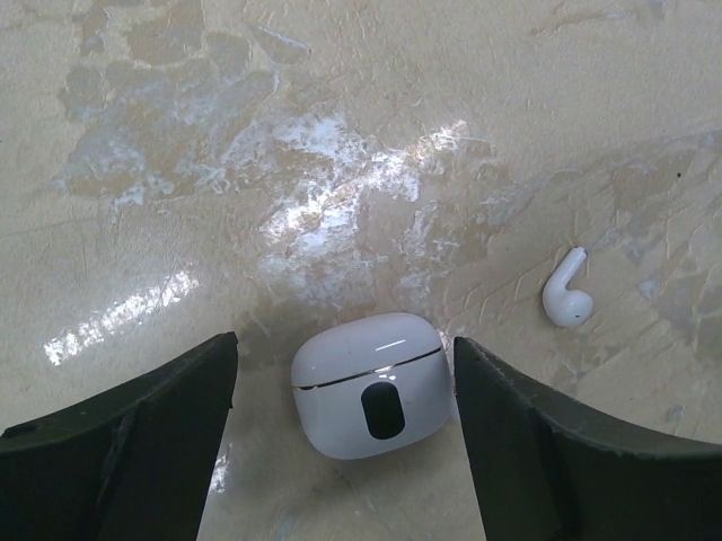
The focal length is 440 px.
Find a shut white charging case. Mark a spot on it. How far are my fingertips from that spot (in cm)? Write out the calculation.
Where the fingertips would meet: at (343, 346), depth ≈ 14.8 cm
Shut white charging case: at (370, 378), depth ≈ 14.2 cm
Ahead = object depth - fingertip depth = 14.2 - 14.8 = -0.6 cm
Right of the fingertips ≈ 0.9 cm
Down from the fingertips ≈ 0.9 cm
Straight-line distance = √(ahead² + right² + down²) = √((-0.6)² + 0.9² + 0.9²) = 1.4 cm
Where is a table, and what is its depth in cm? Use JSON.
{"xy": [226, 135], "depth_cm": 15.8}
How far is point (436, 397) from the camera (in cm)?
14.7
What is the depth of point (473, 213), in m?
0.169
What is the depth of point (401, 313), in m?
0.159
